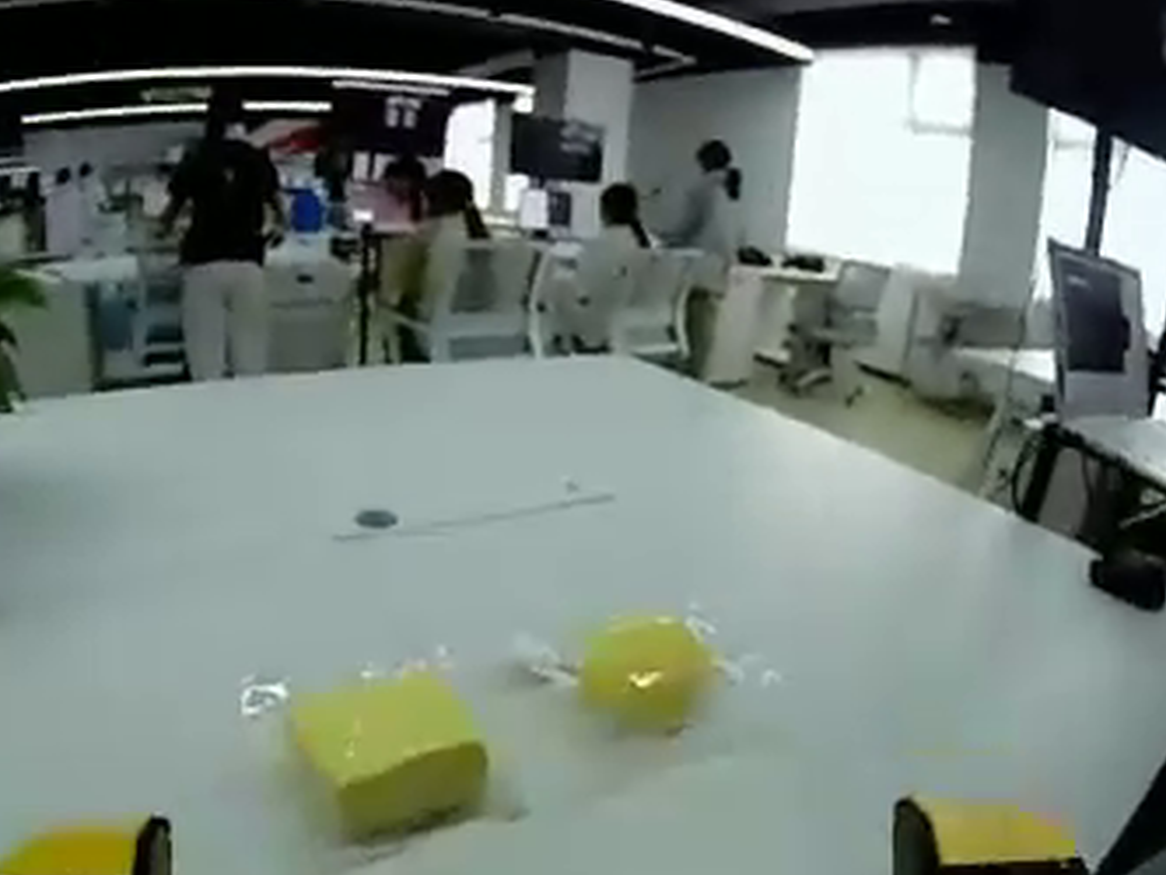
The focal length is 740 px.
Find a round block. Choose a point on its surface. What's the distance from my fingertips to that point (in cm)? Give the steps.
Where the fingertips would meet: pixel (514, 761), depth: about 12.4 cm
Round block: pixel (649, 670), depth: about 43.0 cm
Ahead = object depth - fingertip depth = 43.0 - 12.4 = 30.6 cm
Right of the fingertips: about 7.5 cm
Down from the fingertips: about 6.6 cm
Total distance = sqrt(ahead^2 + right^2 + down^2) = sqrt(30.6^2 + 7.5^2 + 6.6^2) = 32.2 cm
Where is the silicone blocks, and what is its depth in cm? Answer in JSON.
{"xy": [390, 750], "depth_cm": 33.7}
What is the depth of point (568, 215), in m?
4.05
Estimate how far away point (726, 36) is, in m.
5.63
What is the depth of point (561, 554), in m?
0.64
